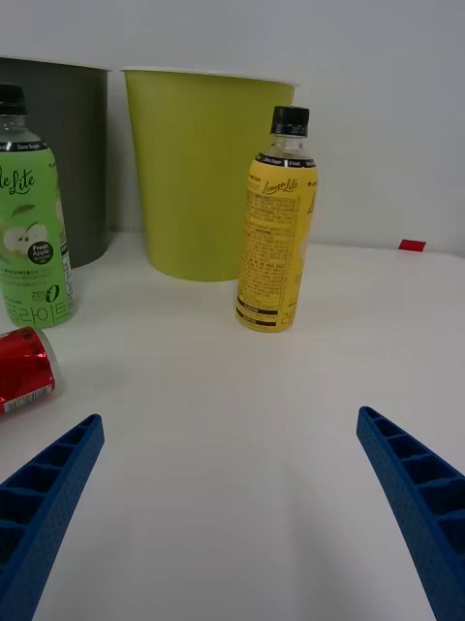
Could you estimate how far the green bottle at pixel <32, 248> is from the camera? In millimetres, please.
328 mm

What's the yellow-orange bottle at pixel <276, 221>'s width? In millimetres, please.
59 mm

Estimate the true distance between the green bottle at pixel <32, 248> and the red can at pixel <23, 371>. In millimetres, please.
122 mm

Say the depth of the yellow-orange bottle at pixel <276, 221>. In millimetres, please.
330 mm

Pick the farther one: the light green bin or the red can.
The light green bin

